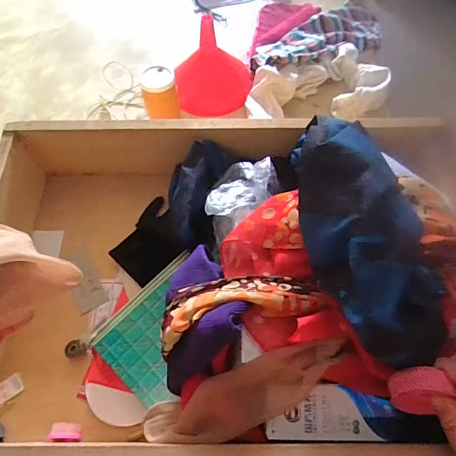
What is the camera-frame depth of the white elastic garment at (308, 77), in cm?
60.8
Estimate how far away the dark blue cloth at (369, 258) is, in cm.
31.6
